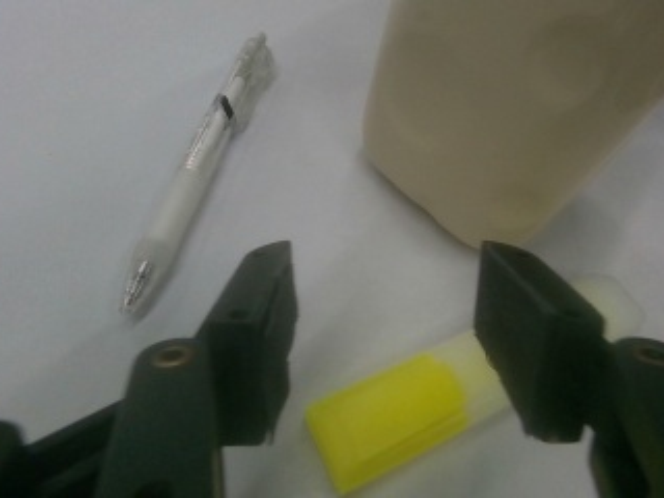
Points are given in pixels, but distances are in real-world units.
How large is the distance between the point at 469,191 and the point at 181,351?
10.9cm

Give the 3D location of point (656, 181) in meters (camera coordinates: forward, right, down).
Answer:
(0.215, 0.159, -0.033)

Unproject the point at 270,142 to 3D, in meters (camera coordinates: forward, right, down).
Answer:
(0.186, -0.025, -0.044)

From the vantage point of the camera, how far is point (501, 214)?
14.5 cm

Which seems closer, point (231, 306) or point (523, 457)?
point (231, 306)

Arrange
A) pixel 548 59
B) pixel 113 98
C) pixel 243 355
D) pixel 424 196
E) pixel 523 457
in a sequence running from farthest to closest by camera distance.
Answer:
pixel 113 98
pixel 424 196
pixel 523 457
pixel 548 59
pixel 243 355

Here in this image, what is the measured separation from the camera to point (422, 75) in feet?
0.445

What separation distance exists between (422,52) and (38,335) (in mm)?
138

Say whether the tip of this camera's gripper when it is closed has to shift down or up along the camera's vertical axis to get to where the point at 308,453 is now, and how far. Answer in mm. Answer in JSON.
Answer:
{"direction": "down", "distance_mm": 49}

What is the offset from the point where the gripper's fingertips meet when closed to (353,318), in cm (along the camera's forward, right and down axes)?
(3.6, -0.5, 1.5)

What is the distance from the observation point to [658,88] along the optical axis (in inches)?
4.15

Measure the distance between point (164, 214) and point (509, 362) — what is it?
11.3cm

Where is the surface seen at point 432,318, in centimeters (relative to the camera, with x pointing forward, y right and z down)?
(15.4, 3.5, 2.4)

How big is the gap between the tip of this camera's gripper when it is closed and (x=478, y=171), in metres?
0.053

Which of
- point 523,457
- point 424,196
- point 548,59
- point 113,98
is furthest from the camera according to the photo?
point 113,98

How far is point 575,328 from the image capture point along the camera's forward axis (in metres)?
0.070

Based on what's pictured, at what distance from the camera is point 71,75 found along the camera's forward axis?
0.617ft

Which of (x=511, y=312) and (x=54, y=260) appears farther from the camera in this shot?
(x=54, y=260)

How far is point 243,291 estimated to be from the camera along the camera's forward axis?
0.268 feet

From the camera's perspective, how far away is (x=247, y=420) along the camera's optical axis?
0.075 meters

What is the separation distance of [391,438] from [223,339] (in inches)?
2.63

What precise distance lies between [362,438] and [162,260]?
0.263ft

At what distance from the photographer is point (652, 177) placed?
0.707 ft

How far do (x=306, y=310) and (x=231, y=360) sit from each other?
7.6 cm

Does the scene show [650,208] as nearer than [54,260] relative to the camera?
No

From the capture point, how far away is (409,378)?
12.7 centimetres

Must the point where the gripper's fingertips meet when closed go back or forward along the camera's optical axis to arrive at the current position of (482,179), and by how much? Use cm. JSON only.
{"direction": "forward", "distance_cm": 2.7}
